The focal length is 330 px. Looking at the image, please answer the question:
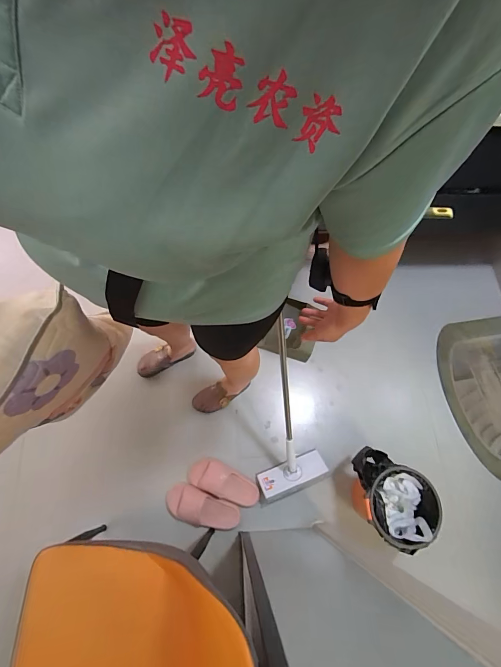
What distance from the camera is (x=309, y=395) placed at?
135.8 cm

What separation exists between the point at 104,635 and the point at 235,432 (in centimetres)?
66.0

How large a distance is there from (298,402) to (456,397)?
2.169ft

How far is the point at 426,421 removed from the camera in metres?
1.361

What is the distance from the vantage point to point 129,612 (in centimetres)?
75.0

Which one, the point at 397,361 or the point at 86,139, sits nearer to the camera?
the point at 86,139

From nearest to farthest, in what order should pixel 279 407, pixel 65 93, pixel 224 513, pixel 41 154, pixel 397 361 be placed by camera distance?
1. pixel 65 93
2. pixel 41 154
3. pixel 224 513
4. pixel 279 407
5. pixel 397 361

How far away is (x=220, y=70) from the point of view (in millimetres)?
140

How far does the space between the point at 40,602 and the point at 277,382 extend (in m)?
0.919

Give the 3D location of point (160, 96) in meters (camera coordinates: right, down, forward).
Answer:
(-0.041, -0.109, 0.153)

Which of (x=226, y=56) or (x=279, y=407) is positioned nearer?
(x=226, y=56)

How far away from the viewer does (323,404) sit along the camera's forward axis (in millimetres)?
1348

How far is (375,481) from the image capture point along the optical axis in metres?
1.055

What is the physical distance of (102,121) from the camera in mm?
165

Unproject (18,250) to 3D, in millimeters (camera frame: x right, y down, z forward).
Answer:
(-378, -136, 546)

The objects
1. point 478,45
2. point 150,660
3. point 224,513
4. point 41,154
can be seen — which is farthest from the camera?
point 224,513

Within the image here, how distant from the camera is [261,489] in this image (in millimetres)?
1180

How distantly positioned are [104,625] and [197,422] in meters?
0.889

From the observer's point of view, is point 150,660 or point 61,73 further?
point 150,660

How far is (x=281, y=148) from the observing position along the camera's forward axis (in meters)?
0.164

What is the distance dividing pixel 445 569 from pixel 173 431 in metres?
1.149

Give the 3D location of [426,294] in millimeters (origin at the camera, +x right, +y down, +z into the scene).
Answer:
(798, -177, 1515)

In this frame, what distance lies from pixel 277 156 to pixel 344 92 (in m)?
0.039
